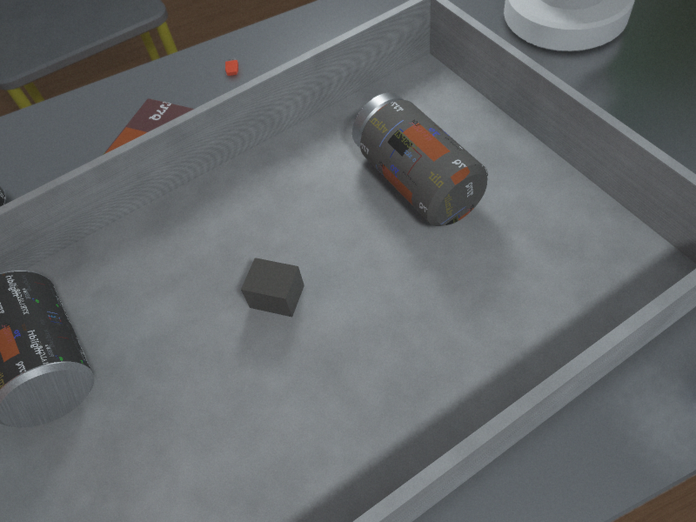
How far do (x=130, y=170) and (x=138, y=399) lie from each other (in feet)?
0.710

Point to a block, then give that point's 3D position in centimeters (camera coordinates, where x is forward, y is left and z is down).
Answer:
[273,287], at (50.3, 6.2, 2.2)

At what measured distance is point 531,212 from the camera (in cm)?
55.7

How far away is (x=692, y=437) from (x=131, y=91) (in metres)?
0.665

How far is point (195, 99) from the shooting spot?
0.696 metres

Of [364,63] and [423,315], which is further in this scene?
[364,63]

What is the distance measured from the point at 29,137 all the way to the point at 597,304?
62.8cm

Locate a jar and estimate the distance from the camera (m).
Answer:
(419, 159), 0.521 m

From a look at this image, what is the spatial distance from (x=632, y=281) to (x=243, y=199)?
0.366 m

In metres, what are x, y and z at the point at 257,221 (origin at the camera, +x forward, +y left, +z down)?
(0.584, 0.088, -0.038)

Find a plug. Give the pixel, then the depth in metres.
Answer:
(231, 67), 0.712 metres

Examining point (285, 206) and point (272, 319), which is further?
point (285, 206)

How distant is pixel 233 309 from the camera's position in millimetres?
532

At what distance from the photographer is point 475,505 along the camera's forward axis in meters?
0.427

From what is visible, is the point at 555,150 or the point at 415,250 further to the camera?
the point at 555,150

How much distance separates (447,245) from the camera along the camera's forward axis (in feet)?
1.793

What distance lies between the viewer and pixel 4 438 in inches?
19.17

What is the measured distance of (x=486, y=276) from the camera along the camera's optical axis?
0.525m

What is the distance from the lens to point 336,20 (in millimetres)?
752

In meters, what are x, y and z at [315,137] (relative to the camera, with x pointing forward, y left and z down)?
(0.639, 0.035, -0.132)
